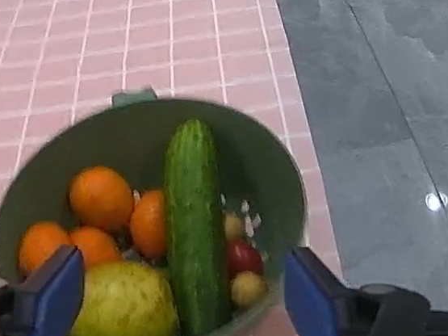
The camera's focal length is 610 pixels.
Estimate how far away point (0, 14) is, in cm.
71.3
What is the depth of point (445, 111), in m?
1.026
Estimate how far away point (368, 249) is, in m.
0.865
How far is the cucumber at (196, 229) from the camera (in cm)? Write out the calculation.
True size ≈ 3.8 cm
Endpoints: (167, 231), (226, 228)
Size in the image = sqrt((226 - 167)^2 + (231 - 228)^2) = 59 px
Depth = focal length * true size / size in the image = 610 * 3.8 / 59 = 39.3 cm
